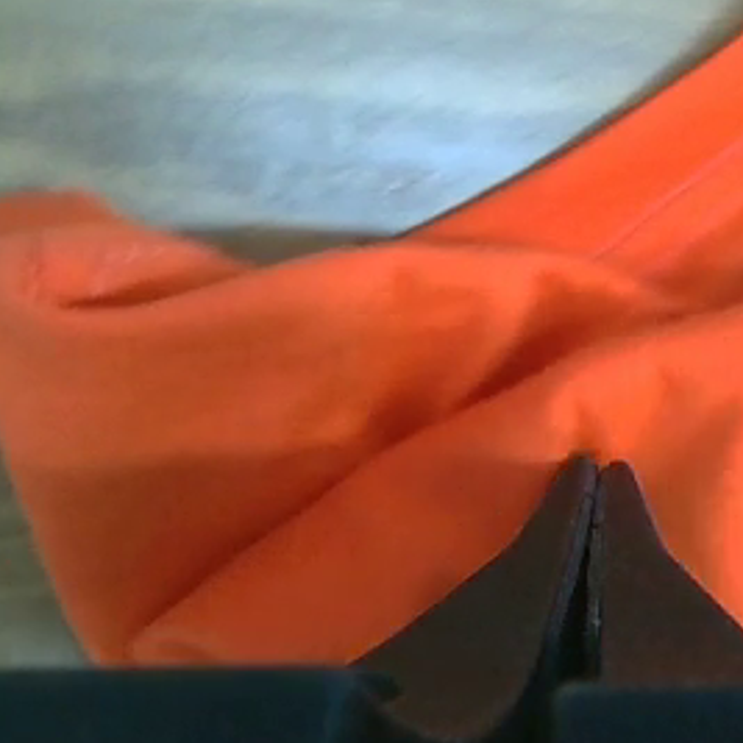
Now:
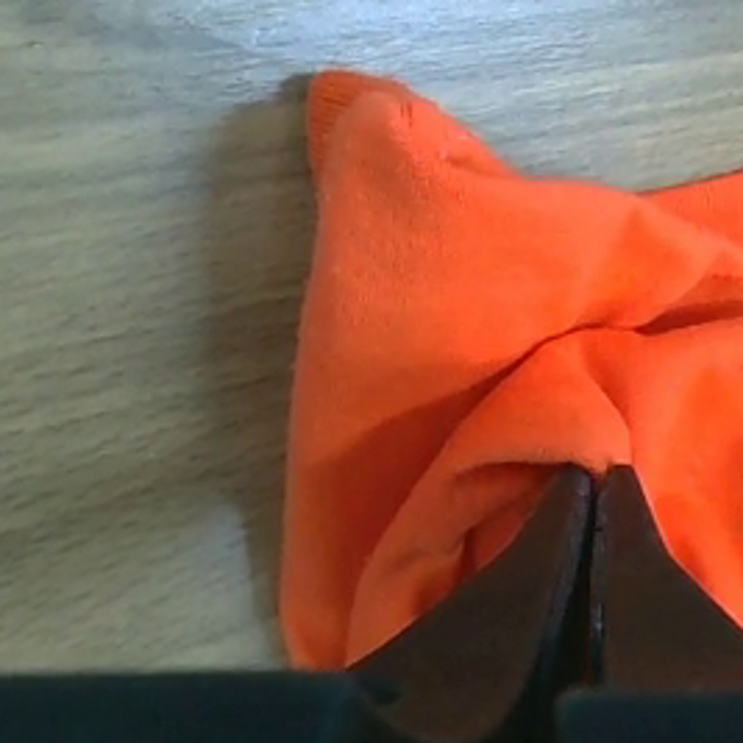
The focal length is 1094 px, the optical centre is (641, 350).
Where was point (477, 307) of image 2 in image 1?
out of view
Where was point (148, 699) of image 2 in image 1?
on the gripper
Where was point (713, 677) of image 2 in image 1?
on the gripper
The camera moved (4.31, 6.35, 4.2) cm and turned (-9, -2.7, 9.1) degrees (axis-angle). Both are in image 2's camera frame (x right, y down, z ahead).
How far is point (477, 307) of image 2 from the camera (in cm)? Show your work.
Match in image 1: out of view, so can't triangulate
Depth ≈ 15.8 cm
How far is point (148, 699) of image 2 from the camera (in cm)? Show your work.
Match in image 1: it moves with the camera, so can't triangulate
Depth ≈ 3.4 cm
